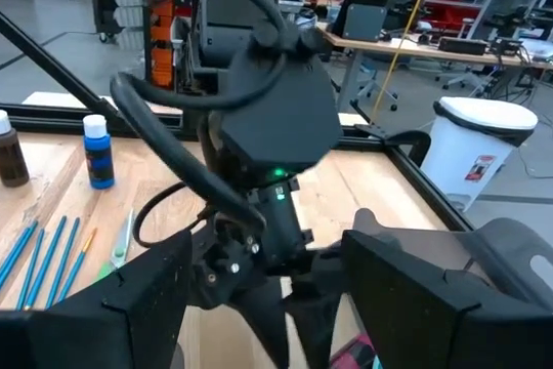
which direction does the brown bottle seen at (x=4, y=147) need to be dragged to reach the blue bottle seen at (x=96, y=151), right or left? Right
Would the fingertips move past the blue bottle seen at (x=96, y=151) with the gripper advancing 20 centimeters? No
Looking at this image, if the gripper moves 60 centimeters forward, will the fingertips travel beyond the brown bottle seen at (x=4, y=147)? Yes
